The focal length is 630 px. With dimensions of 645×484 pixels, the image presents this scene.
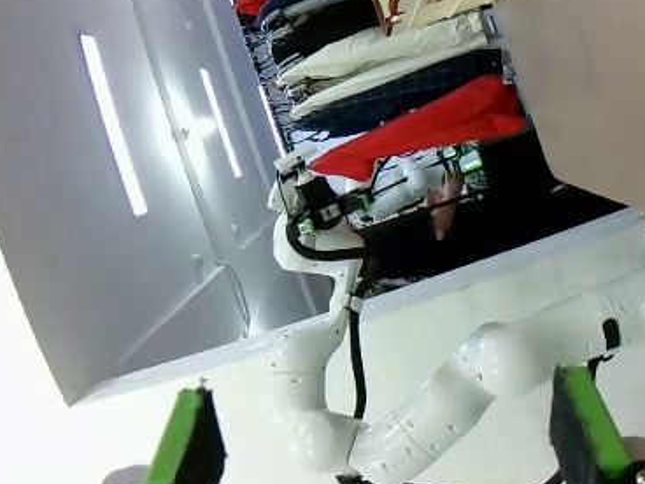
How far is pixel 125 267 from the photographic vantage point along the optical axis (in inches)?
127.21

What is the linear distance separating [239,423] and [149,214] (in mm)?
2057

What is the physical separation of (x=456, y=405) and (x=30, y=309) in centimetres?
186.4

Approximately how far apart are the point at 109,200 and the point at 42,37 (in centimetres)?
93.6

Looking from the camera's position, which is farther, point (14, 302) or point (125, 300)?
point (125, 300)

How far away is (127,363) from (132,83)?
2043 millimetres

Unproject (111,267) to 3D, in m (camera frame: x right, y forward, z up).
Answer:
(-1.069, 3.060, -0.137)

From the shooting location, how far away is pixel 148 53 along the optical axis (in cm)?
447.8

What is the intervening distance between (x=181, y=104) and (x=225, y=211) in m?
0.996

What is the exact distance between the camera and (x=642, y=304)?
0.908 metres

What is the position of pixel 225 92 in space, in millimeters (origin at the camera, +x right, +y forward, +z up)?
(-1033, 6366, 1540)

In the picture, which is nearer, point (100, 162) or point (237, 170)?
point (100, 162)

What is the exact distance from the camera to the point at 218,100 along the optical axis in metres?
6.024

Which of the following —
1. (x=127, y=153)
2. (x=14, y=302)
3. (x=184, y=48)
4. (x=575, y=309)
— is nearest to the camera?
(x=575, y=309)

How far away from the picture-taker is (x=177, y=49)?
5234 millimetres

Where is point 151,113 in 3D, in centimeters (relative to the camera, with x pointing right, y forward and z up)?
(-122.4, 428.1, 89.0)

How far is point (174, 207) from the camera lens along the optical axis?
4.240 metres

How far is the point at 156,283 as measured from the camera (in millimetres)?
3544

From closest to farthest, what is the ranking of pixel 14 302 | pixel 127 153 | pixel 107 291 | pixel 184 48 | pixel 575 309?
pixel 575 309 → pixel 14 302 → pixel 107 291 → pixel 127 153 → pixel 184 48

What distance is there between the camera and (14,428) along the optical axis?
7.541 ft

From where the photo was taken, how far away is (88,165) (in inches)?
123.19

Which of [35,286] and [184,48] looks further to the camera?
[184,48]

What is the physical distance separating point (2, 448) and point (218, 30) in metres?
5.098
